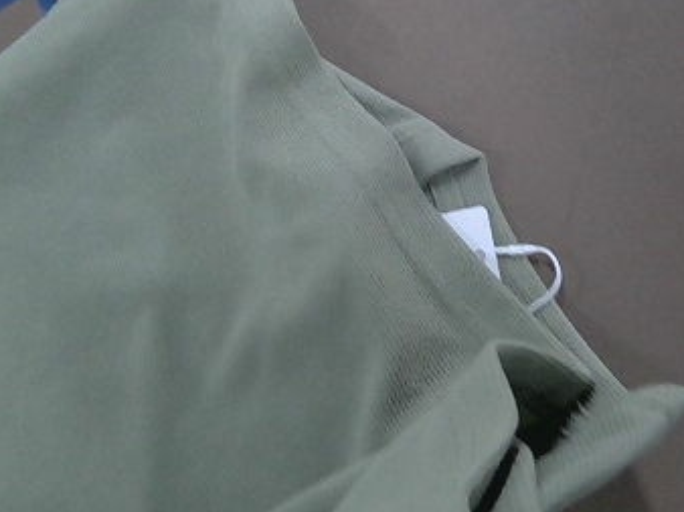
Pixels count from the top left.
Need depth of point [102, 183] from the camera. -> The z-distance from the camera to point [102, 183] is 407 millimeters.
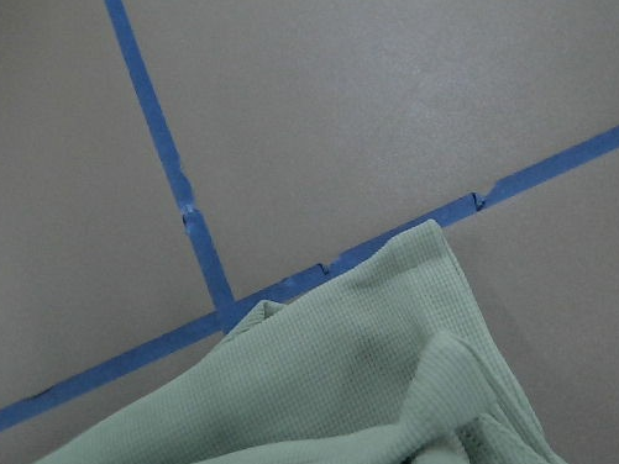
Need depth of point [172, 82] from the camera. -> The z-distance from the camera to point [172, 82] is 324 millimeters.
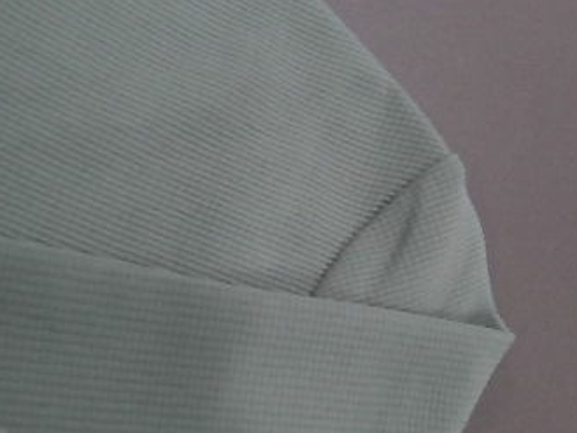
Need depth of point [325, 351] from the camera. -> The z-distance from the camera to point [325, 351] is 216 millimeters.
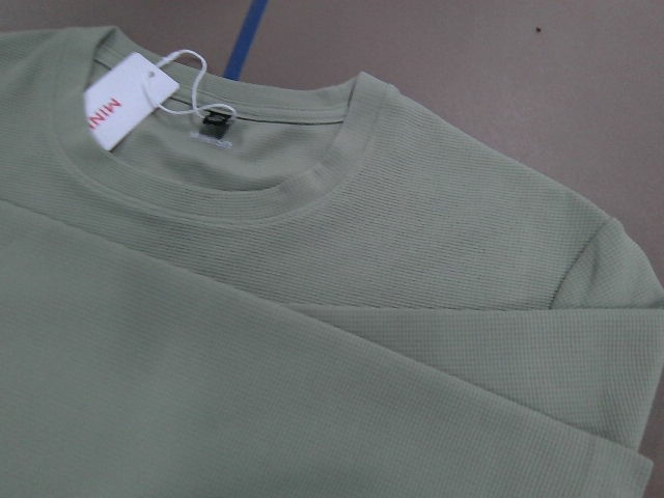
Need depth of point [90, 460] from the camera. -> The z-distance from the camera to point [90, 460] is 227 millimeters.
